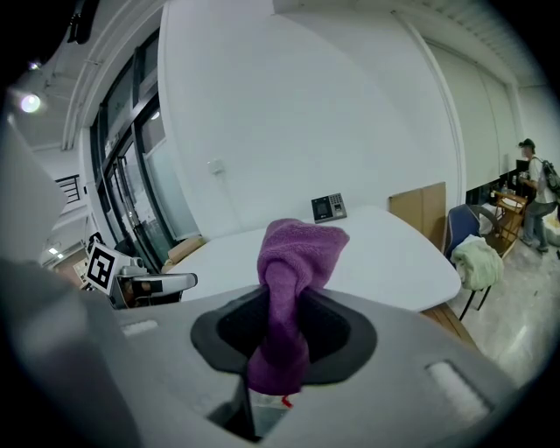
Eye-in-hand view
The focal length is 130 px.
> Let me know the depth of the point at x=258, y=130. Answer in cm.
73.3cm or so.
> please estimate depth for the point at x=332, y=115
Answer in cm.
Somewhere near 65.1cm.
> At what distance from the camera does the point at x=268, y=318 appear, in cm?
Around 9.2cm.
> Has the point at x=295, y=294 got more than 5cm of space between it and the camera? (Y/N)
Y
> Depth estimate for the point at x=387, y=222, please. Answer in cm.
Depth: 42.6cm.
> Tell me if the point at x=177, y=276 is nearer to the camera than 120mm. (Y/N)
N
